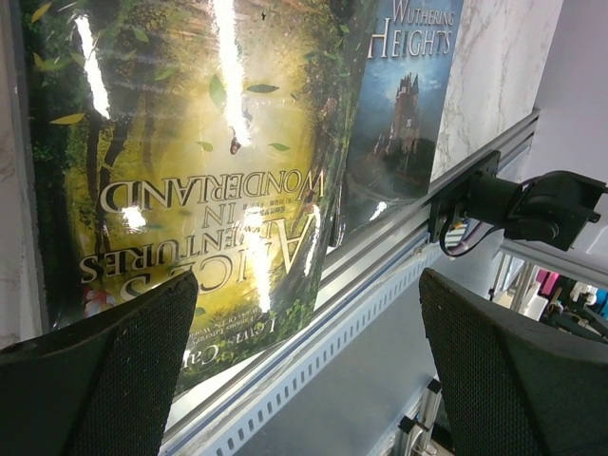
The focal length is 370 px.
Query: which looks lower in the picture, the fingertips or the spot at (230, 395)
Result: the spot at (230, 395)
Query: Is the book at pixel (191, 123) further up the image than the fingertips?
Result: yes
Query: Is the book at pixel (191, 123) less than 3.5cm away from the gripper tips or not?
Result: no
